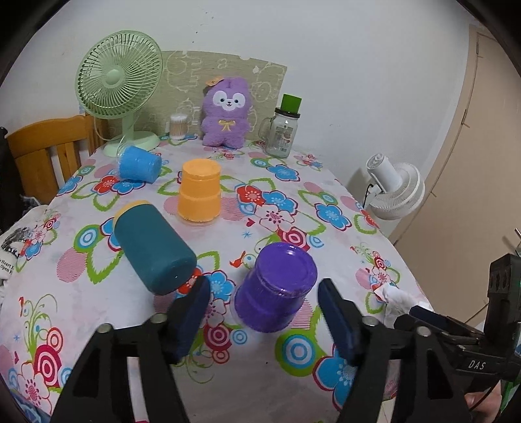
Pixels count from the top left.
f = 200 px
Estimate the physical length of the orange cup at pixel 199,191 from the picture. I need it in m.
Approximately 0.09 metres.
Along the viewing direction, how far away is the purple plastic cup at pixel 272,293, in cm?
Approximately 15 centimetres.
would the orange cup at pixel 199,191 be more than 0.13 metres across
Nope.
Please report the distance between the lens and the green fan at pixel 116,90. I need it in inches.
Approximately 10 inches.
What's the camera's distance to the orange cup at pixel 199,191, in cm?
Approximately 25 centimetres.
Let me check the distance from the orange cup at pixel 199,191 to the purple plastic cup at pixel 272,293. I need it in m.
Approximately 0.17 metres.
